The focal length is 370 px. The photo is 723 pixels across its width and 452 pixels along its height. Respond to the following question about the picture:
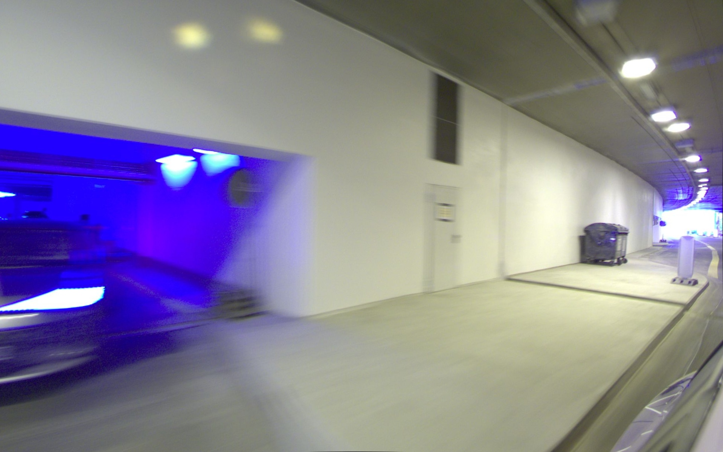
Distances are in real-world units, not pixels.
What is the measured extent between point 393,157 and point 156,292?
18.0ft

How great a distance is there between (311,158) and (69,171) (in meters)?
7.42

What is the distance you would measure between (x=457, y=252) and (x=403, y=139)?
2.67 meters

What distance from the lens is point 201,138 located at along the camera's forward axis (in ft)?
14.3

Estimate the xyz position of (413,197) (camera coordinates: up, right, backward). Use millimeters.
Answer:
(439, 1053, -6923)

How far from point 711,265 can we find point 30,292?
788 inches

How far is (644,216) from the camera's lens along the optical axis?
23.0 m

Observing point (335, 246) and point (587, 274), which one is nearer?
point (335, 246)

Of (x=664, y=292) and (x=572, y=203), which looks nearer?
(x=664, y=292)

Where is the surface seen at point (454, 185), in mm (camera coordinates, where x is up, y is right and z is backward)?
(720, 2019, -7736)

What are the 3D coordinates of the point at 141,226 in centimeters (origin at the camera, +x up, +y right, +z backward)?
(-14, -622, -1081)

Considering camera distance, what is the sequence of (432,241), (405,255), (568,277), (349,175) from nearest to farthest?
(349,175), (405,255), (432,241), (568,277)

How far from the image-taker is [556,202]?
38.6 feet

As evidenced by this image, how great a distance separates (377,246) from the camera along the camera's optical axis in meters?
6.29

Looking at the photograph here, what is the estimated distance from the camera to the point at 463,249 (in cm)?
805

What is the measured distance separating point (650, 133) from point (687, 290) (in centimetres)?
661

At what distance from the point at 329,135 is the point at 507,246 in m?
6.02

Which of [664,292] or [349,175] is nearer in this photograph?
[349,175]

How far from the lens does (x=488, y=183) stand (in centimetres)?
875

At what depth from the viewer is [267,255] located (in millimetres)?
6050

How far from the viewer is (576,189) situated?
1309cm

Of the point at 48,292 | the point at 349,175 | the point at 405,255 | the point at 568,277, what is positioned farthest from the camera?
the point at 568,277

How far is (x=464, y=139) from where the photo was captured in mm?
7992
